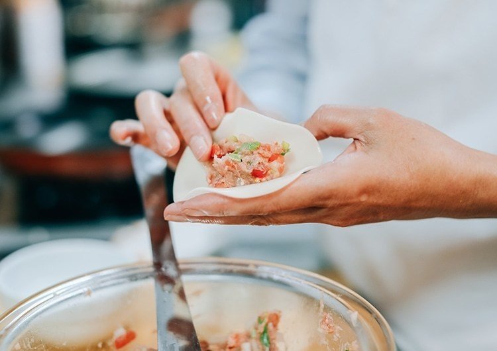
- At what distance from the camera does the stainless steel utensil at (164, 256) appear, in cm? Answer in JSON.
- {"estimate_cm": 51.9}
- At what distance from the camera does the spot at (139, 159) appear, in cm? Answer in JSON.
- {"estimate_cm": 62.1}
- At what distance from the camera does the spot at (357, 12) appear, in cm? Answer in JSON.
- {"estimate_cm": 77.3}
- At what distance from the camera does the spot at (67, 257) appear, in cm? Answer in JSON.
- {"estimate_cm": 70.6}
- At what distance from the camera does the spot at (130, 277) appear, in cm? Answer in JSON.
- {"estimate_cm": 51.9}
